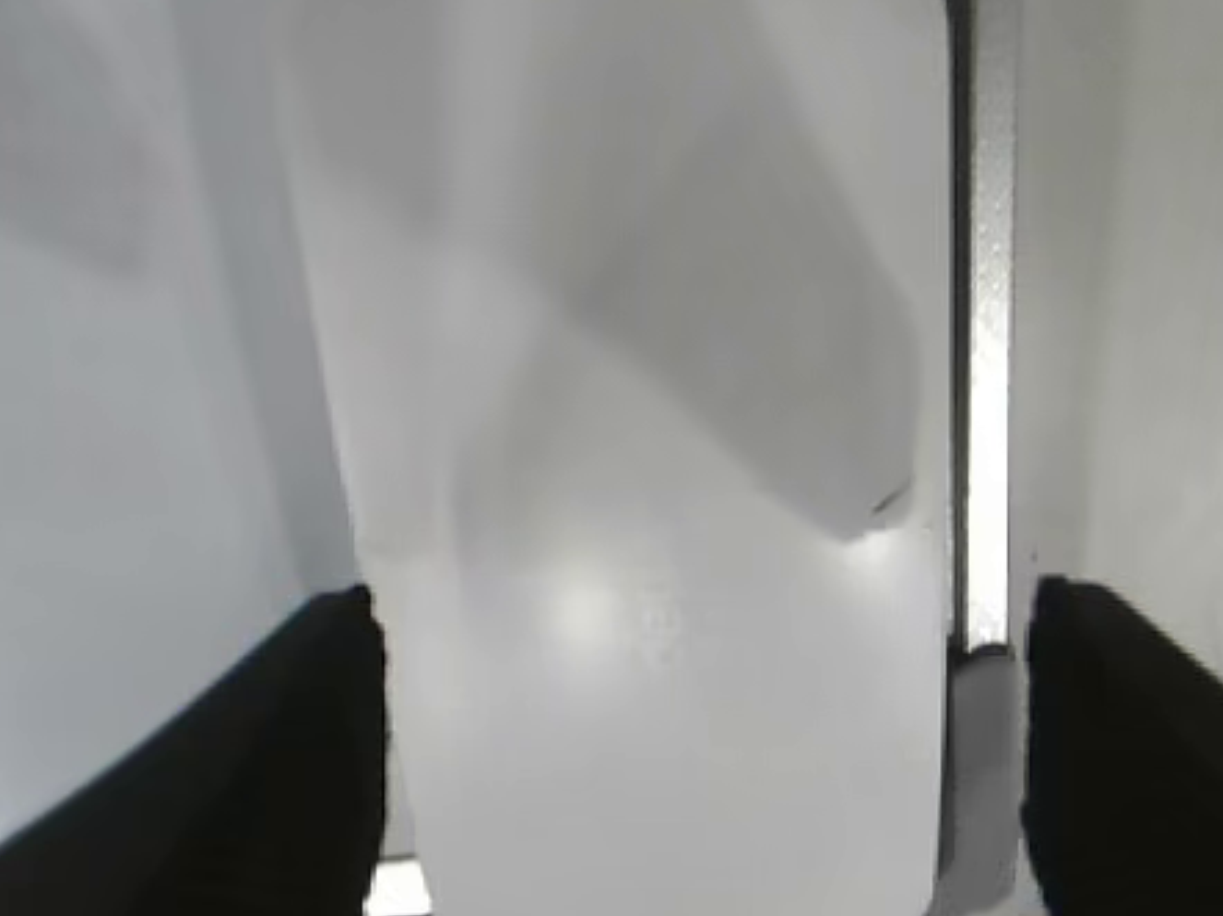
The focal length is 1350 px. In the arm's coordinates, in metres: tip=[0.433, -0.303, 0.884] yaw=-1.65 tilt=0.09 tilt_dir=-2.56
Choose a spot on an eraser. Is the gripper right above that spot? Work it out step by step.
Eraser: at (629, 413)
Where the gripper would land: (686, 533)
Offset right in the image ≈ -0.005 m
Offset up in the image ≈ 0.014 m
Image right, in the arm's axes = (cos(yaw), sin(yaw)) = (cos(-1.65), sin(-1.65)) = (-0.079, -0.997)
Image up, in the arm's axes = (-sin(yaw), cos(yaw)) = (0.997, -0.079)
Move = offset right × image right + offset up × image up = -0.005 × (-0.079, -0.997) + 0.014 × (0.997, -0.079) = (0.014, 0.004) m
Goal = tip + move = (0.433, -0.303) + (0.014, 0.004) = (0.447, -0.299) m
Distance to move = √(0.014² + 0.004²) = 0.015 m
Lined up (within 0.02 m)? 0.015 < 0.02, so yes
